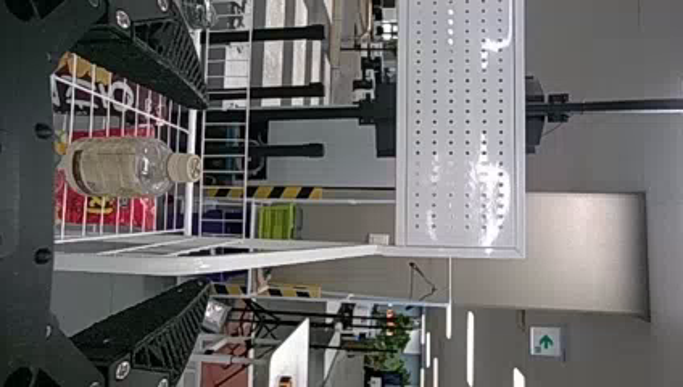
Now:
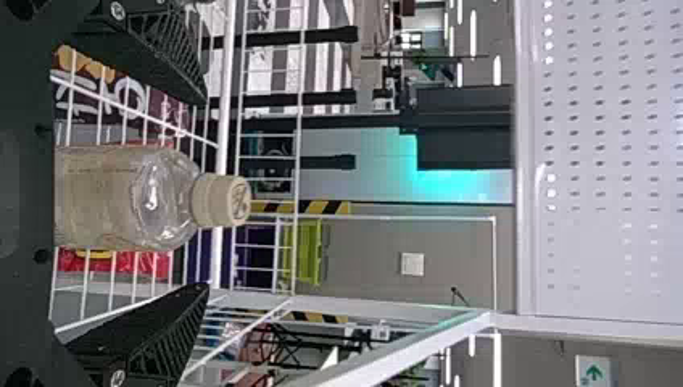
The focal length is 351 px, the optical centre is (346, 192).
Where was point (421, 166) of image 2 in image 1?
[380, 154]
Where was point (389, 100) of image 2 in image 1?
[368, 91]
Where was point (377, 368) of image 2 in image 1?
[277, 256]
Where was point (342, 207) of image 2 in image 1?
[314, 192]
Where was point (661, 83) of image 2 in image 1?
[490, 86]
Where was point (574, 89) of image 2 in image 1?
[436, 92]
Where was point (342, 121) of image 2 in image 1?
[308, 113]
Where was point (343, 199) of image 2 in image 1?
[316, 185]
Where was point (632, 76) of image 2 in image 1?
[473, 83]
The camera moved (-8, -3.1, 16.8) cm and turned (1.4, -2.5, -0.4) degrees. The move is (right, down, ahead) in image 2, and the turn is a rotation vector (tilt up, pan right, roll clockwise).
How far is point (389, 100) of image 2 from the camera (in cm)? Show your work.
In image 1: (368, 91)
Lens distortion: small
With the camera's turn undone = (368, 91) rotated by (-1.4, 2.5, 0.4) degrees = (384, 100)
Disparity in x = 384 - 389 = -5 px, too small to triangulate
Depth ≈ 869.8 cm
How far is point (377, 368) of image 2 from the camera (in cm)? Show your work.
In image 1: (277, 256)
Lens distortion: small
With the camera's turn undone = (277, 256) rotated by (-1.4, 2.5, 0.4) degrees = (292, 264)
Disparity in y = 264 - 368 = -104 px
Pixels from centre = 264 - 192 = 72 px
Depth = (focal length × move down - pixels from centre × move ahead) / disparity = (351 × (-3.1) - 72 × 16.8) / (-104) = (-1088.1 - 1209.6) / (-104) = -2297.7 / (-104) = 22.1 cm
